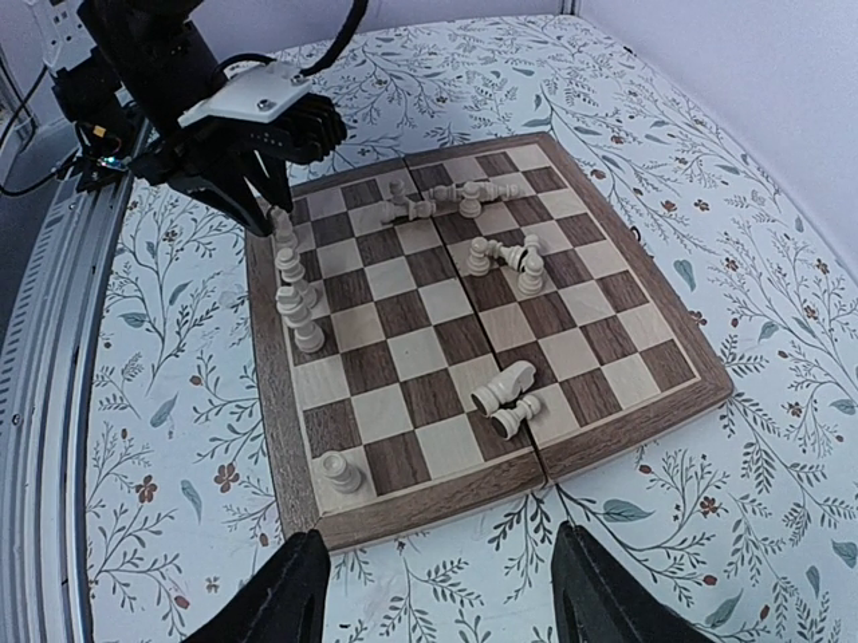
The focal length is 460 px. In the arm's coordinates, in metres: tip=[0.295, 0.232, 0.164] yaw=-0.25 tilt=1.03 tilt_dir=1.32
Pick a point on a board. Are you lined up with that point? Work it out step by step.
Board: pixel (402, 359)
Going straight down, the gripper lands at: (440, 574)
Offset right in the image ≈ -0.019 m
Offset up in the image ≈ 0.123 m
Image right, in the arm's axes = (cos(yaw), sin(yaw)) = (cos(-0.25), sin(-0.25)) = (0.969, -0.247)
Image up, in the arm's axes = (-sin(yaw), cos(yaw)) = (0.247, 0.969)
Move = offset right × image right + offset up × image up = -0.019 × (0.969, -0.247) + 0.123 × (0.247, 0.969) = (0.012, 0.124) m
Goal = tip + move = (0.295, 0.232) + (0.012, 0.124) = (0.307, 0.356) m
Distance to move = √(0.012² + 0.124²) = 0.125 m
Lined up (within 0.02 m)? 0.125 ≥ 0.02, so no
